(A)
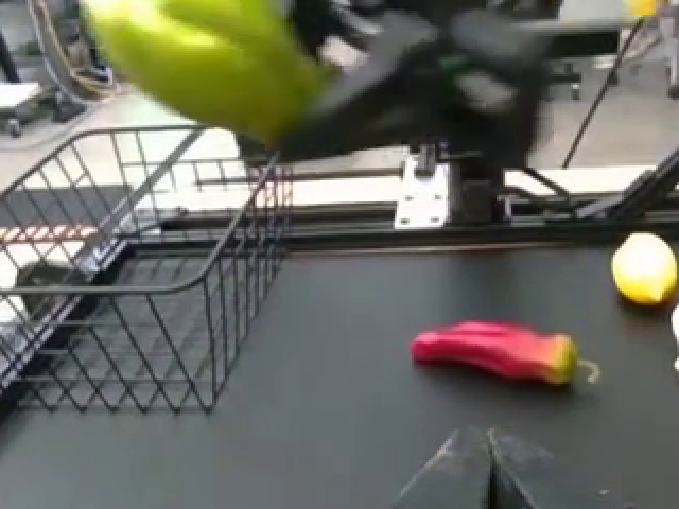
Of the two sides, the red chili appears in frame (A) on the right.
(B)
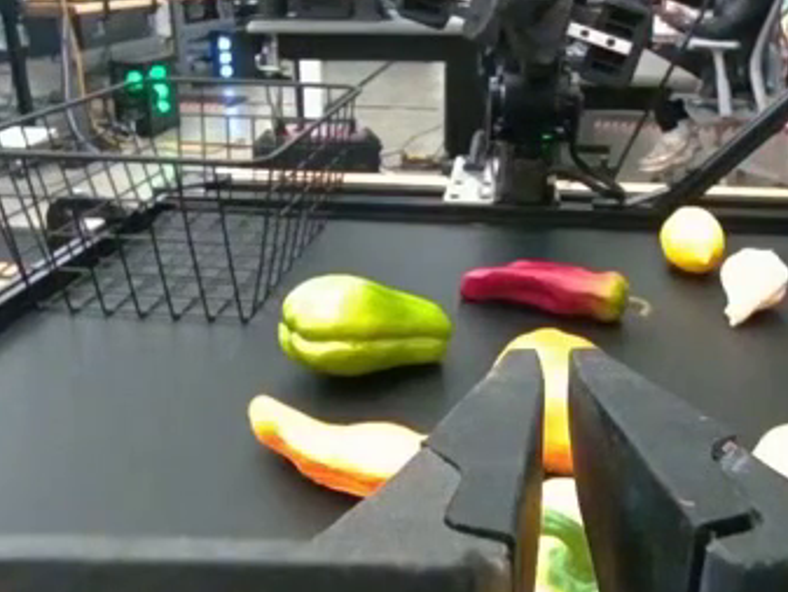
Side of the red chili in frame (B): right.
